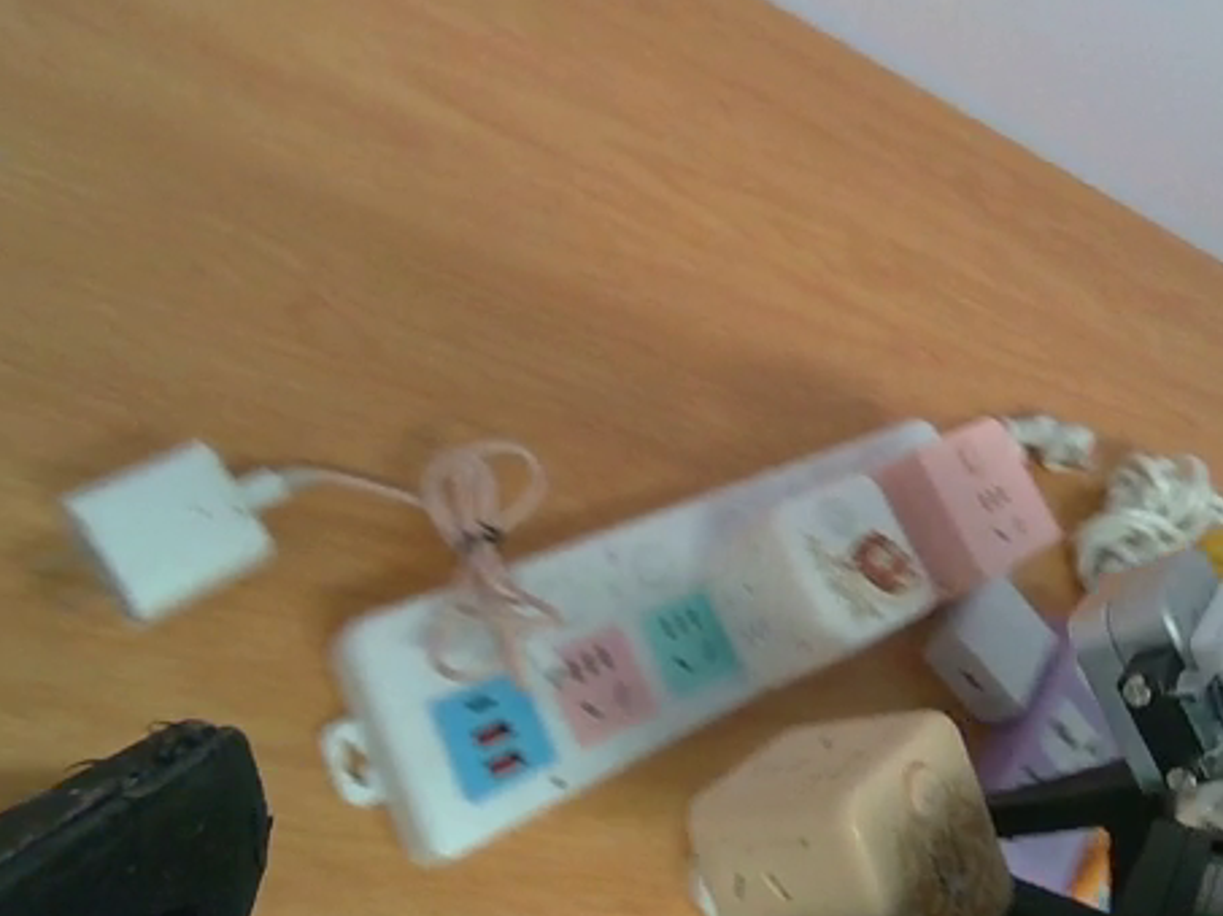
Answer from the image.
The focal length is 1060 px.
### Would a block dropped immediately to the image-right of the white charger at <163, 530> crowd the space between the white charger at <163, 530> and the strip at <670, 636>?
A) yes B) no
A

### Which direction, left or right, would you tug the white charger at <163, 530> to get it nearer the middle of the image?
A) right B) left
A

